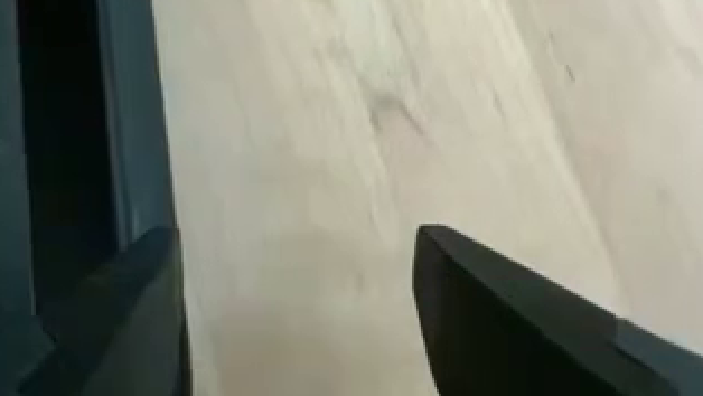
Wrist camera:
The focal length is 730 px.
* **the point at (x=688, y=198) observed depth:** 189 mm
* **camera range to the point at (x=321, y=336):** 141 mm
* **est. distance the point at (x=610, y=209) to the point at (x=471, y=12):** 56 mm
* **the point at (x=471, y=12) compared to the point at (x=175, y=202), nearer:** the point at (x=175, y=202)
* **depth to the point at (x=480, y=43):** 175 mm
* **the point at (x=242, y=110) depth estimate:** 145 mm
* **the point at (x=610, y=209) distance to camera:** 178 mm
